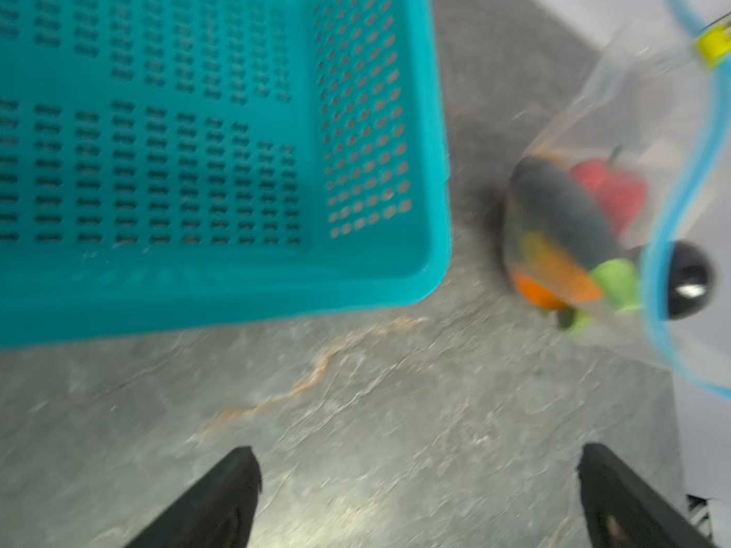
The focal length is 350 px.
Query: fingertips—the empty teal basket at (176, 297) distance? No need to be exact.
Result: Estimated at 9 cm.
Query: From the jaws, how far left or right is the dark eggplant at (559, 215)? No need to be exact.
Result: Estimate: 11 cm to the right.
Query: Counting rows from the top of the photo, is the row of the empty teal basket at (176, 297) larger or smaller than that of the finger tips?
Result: The row number is smaller for the empty teal basket at (176, 297).
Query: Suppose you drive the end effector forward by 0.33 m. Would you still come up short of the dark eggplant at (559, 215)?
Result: no
